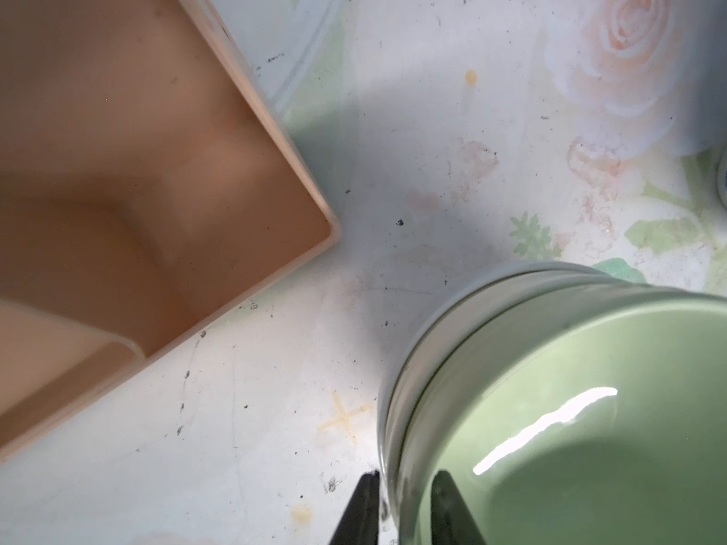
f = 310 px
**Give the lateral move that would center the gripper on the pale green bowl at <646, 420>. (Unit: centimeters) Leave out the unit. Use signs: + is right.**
+8.7

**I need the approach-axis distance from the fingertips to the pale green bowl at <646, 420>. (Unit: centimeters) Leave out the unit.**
2.0

